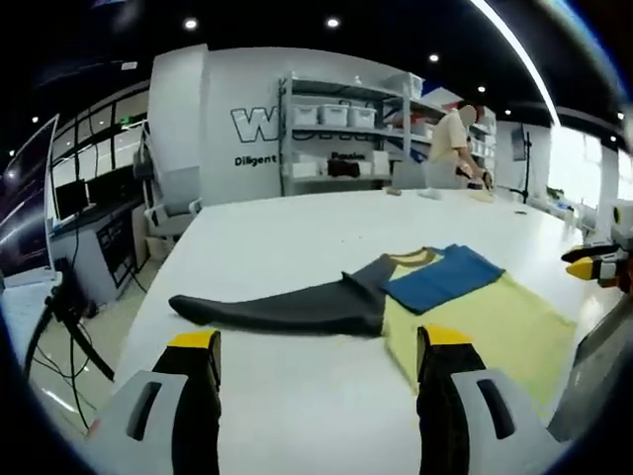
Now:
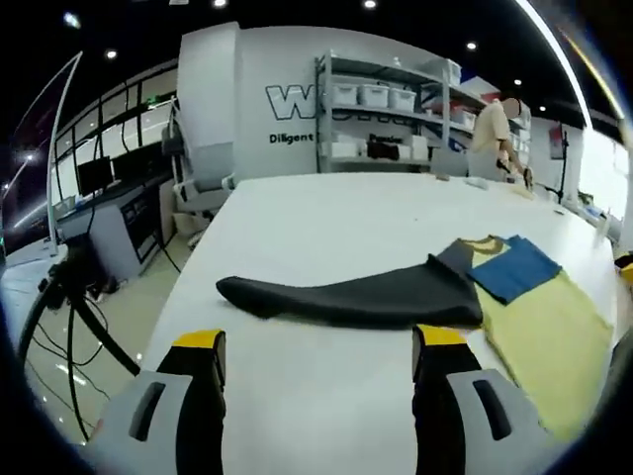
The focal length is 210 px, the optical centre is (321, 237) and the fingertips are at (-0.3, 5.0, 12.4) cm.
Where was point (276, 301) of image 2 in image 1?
[212, 315]
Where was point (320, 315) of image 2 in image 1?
[244, 324]
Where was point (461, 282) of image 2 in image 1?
[368, 296]
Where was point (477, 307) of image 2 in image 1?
[377, 317]
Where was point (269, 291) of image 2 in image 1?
[207, 306]
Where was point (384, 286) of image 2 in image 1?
[296, 301]
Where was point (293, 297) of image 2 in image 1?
[225, 311]
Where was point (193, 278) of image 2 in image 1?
[156, 297]
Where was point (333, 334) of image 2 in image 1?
[252, 340]
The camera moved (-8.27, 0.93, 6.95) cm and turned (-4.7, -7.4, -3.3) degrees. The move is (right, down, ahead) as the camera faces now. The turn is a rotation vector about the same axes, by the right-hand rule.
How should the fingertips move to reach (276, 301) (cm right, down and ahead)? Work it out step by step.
Same point in image 1: (212, 315)
Lens distortion: too large to triangulate
Depth by eye ≈ 21.7 cm
Right of the camera ≈ -4.9 cm
Down from the camera ≈ 7.0 cm
From the fingertips = (right, down, depth) − fingertips = (-4.9, 7.0, 21.7) − (-0.3, 5.0, 12.4) = (-4.6, 2.0, 9.3) cm
Between the fingers? no
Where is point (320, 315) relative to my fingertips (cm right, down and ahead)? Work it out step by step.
Same point in image 1: (244, 324)
Lens distortion: too large to triangulate
Depth by eye ≈ 21.5 cm
Right of the camera ≈ 0.0 cm
Down from the camera ≈ 8.4 cm
From the fingertips = (right, down, depth) − fingertips = (0.0, 8.4, 21.5) − (-0.3, 5.0, 12.4) = (0.3, 3.4, 9.1) cm
Between the fingers? no
